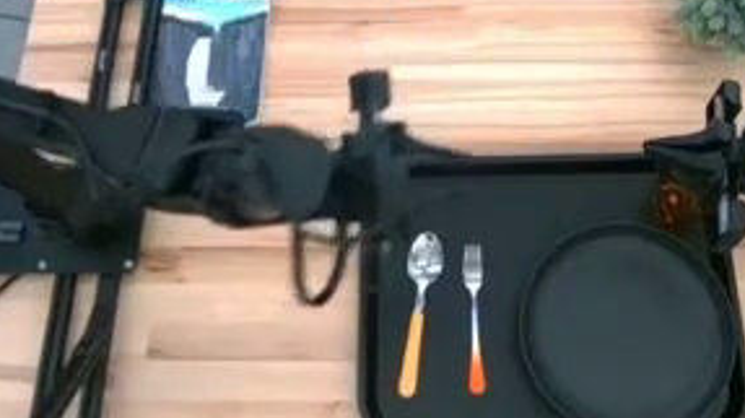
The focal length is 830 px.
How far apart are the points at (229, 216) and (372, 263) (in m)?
0.118
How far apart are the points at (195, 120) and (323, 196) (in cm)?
11.0
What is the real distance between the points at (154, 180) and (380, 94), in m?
0.180
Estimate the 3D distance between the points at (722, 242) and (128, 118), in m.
0.552
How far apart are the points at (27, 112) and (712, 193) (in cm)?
62.8
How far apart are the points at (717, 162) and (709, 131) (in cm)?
3.9
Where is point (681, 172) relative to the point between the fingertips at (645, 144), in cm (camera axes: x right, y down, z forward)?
3.7, 2.9, 0.0
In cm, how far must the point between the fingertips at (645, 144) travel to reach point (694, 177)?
6.1
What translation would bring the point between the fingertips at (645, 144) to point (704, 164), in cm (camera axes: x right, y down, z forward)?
5.3, 1.9, -2.6
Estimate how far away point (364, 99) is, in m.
0.659
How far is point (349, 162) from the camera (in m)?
0.621
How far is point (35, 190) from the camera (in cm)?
83.8
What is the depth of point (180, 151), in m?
0.600
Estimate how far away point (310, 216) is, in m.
0.642
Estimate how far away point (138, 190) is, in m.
0.597
